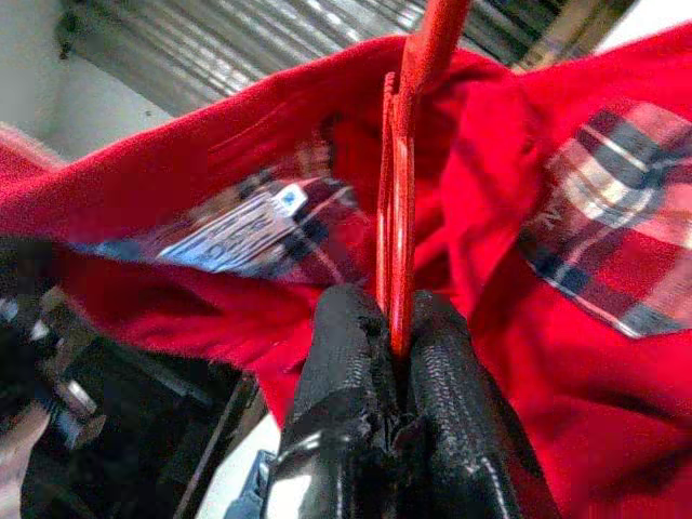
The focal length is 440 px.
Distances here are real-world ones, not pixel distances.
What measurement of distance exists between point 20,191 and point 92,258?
5.4 centimetres

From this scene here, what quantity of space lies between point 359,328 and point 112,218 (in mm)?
125

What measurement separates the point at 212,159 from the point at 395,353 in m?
0.13

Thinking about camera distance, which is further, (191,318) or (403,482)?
(191,318)

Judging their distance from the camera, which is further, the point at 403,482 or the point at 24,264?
the point at 24,264

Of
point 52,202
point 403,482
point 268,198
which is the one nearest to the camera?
point 403,482

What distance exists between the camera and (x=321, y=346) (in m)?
0.07

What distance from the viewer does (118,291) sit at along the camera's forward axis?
0.603 feet

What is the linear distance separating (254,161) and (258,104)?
2.3 centimetres

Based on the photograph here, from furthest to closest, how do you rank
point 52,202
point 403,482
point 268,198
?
1. point 268,198
2. point 52,202
3. point 403,482

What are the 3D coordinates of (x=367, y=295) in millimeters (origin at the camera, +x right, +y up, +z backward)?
(4, -8, -83)

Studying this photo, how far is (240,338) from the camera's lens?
18.3 cm

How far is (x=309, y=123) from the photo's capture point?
0.627 feet

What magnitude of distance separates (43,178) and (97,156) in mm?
17

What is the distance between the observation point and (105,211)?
15.3 centimetres

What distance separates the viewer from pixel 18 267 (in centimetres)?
16.8

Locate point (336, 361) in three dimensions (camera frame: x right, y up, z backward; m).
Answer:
(-0.001, -0.016, -0.065)

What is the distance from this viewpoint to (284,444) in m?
0.06

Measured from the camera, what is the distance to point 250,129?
17.8cm

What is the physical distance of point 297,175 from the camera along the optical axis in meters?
0.19

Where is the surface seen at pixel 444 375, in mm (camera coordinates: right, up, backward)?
(15, -18, -65)
